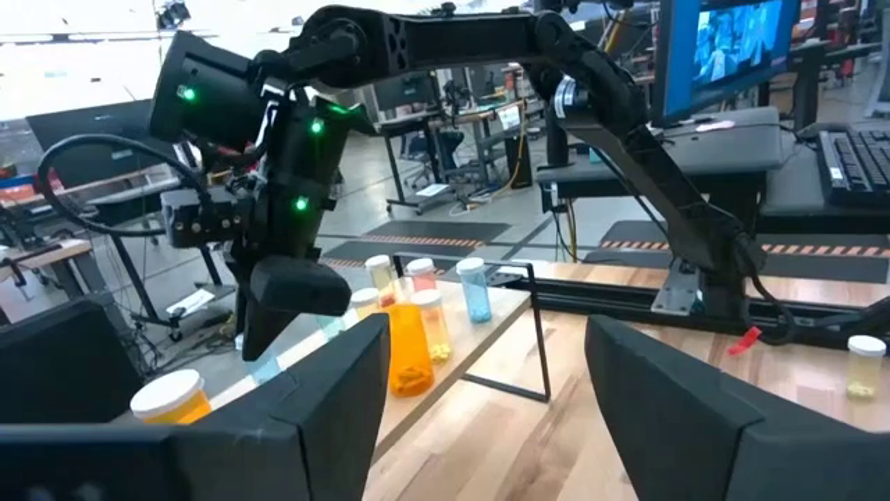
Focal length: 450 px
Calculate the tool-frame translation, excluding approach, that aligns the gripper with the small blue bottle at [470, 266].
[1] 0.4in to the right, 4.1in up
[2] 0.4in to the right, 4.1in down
2
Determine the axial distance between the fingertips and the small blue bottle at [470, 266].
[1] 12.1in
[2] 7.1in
1
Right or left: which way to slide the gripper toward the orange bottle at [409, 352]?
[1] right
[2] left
2
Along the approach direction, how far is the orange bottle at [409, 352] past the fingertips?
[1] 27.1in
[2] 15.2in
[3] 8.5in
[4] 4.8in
3
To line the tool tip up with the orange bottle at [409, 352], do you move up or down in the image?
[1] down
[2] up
1
